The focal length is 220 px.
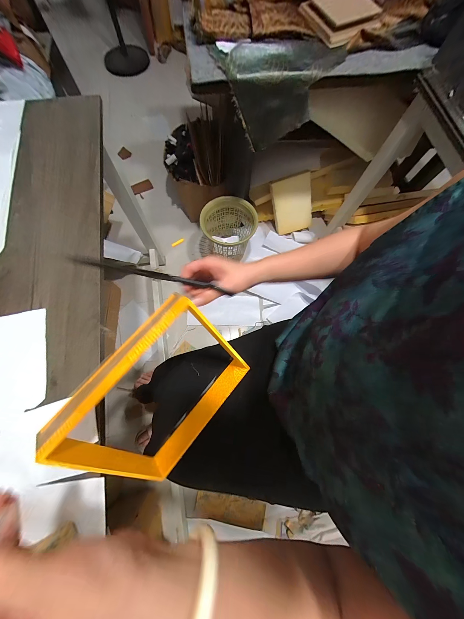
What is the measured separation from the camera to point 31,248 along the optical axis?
16.08 inches

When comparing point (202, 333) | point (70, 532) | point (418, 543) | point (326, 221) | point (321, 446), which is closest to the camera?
point (418, 543)

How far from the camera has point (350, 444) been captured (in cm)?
20.7

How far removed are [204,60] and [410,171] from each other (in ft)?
4.002

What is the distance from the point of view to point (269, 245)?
1.258 m

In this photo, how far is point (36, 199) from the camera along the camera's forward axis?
0.444 meters

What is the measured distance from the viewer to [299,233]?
1.288 metres

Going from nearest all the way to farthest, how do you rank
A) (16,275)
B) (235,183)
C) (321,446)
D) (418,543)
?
(418,543), (321,446), (16,275), (235,183)

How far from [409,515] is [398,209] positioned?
1370 millimetres

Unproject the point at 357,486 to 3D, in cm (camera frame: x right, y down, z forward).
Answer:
(11.0, 15.5, 18.8)

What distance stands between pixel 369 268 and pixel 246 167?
3.543 ft

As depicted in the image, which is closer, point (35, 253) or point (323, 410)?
point (323, 410)

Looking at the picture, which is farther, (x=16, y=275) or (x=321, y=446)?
(x=16, y=275)

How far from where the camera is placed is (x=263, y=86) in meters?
0.617

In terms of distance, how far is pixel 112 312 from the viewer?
42.01 inches

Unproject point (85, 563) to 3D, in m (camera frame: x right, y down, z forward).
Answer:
(-0.091, 0.158, 0.134)

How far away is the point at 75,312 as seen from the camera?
0.375m

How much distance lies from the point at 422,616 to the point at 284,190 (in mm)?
1315

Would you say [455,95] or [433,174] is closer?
[455,95]

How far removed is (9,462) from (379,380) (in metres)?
0.486

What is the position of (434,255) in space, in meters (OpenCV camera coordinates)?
(0.179, -0.048, 0.190)

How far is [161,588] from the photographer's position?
15.4 cm

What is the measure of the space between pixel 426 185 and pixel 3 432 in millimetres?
1792
